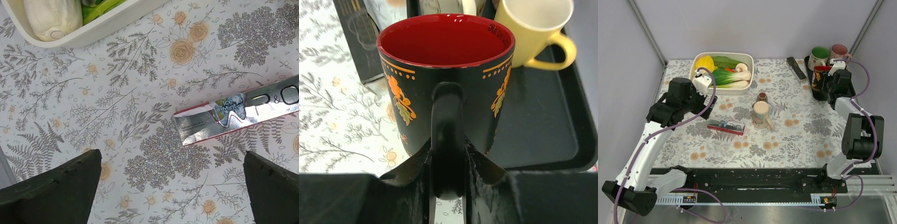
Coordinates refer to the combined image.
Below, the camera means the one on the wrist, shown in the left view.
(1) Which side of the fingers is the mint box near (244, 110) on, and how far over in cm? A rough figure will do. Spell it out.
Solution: Right ten centimetres.
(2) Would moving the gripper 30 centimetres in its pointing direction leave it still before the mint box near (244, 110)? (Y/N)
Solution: N.
